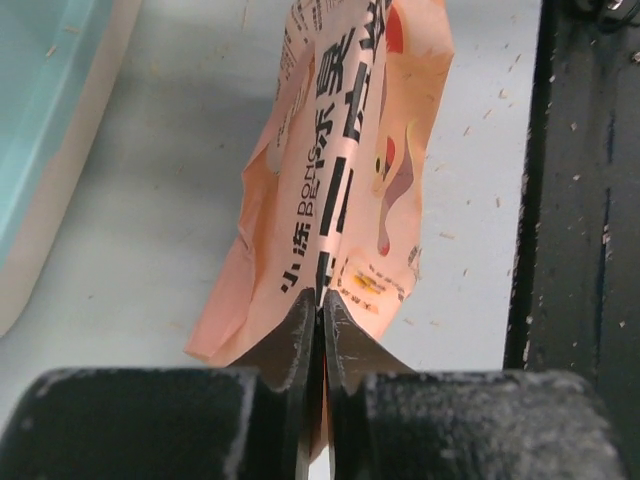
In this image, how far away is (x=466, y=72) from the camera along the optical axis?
336 millimetres

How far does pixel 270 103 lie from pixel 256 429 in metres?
0.307

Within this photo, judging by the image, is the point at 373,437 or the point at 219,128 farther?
the point at 219,128

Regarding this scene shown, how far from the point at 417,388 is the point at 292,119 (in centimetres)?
17.8

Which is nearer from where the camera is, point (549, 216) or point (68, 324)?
point (68, 324)

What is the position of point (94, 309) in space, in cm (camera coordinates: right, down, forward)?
(-16.4, 4.7, 27.7)

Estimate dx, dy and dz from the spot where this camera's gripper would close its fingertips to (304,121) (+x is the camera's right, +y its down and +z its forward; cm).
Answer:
(-0.6, -7.1, 2.2)

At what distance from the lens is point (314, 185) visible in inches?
5.45

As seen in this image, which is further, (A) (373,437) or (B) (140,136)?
(B) (140,136)

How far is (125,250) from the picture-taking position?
11.22 inches

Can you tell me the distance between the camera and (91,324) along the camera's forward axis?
0.276m

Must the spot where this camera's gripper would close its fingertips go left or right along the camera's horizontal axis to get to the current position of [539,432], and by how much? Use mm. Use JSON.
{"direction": "right", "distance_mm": 19}

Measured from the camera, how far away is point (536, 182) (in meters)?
0.330

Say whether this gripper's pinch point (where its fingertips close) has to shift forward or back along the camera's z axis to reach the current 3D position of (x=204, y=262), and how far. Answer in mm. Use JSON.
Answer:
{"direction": "forward", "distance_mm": 141}

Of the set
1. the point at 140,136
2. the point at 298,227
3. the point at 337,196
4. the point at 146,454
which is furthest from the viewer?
the point at 140,136

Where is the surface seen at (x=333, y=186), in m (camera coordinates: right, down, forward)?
(0.003, -0.019, 0.129)

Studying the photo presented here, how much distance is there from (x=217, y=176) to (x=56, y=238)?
0.405 feet

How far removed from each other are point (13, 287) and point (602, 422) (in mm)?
278

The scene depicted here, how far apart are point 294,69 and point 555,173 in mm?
248

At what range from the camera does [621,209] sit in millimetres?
330

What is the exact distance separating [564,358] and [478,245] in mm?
112

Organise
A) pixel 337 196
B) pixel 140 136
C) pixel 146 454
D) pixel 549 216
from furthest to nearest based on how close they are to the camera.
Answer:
pixel 549 216
pixel 140 136
pixel 337 196
pixel 146 454

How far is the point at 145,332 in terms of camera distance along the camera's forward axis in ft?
0.916

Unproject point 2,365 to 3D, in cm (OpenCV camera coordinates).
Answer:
(-22.0, 8.4, 26.5)

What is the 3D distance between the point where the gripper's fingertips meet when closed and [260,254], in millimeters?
56

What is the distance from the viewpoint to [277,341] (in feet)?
0.309

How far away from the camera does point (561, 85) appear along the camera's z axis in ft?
1.124
